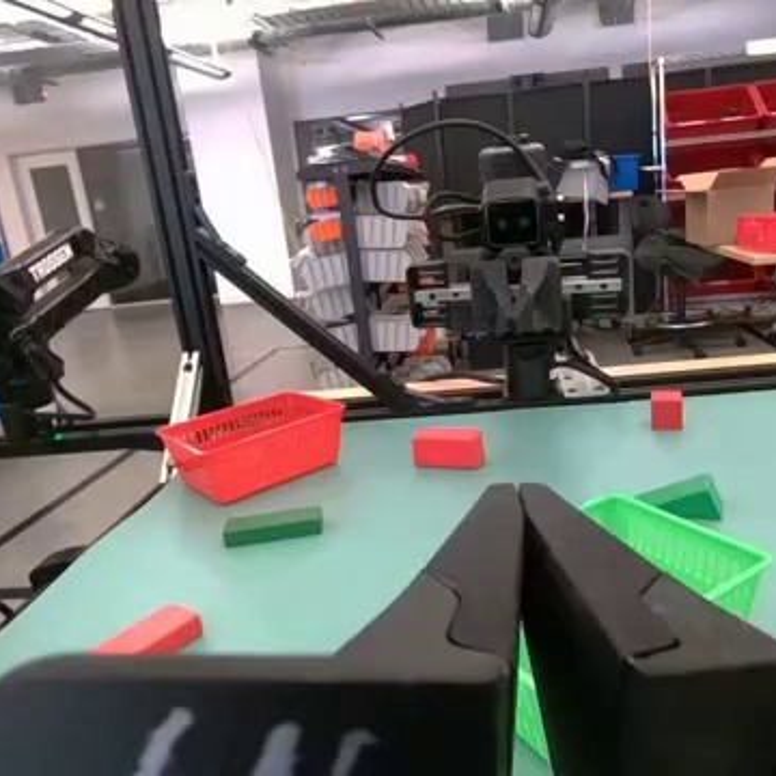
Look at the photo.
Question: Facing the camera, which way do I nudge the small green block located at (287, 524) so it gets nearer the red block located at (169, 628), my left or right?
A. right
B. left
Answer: A.

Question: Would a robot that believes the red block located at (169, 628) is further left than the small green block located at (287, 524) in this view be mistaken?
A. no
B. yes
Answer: A.

